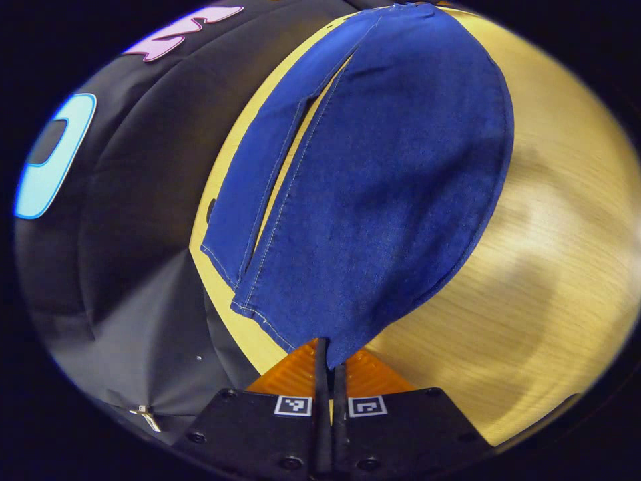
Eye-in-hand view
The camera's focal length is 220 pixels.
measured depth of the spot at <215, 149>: 0.430 m
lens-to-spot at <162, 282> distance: 0.413 m
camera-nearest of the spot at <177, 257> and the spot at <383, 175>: the spot at <383, 175>
